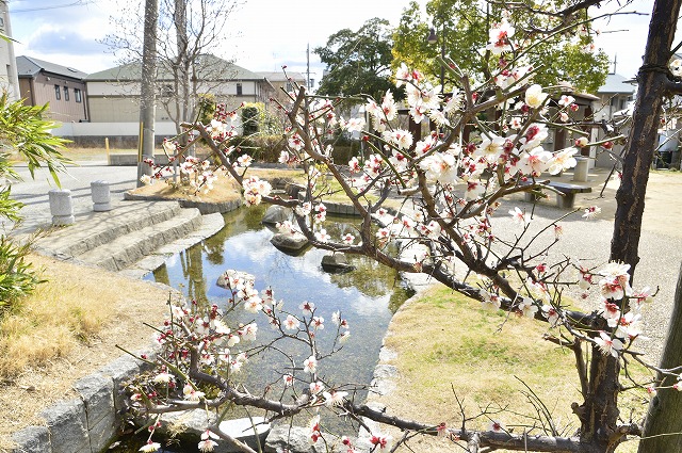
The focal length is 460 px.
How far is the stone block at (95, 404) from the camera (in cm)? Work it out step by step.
Opposite edges: (95, 374), (111, 422)
Actual size ≈ 35.6 cm
Size in pixels = √((111 - 95)² + (422 - 374)²) = 51 px
Distance from the camera = focal length · actual size / size in pixels = 460 · 35.6 / 51 = 321.1 cm
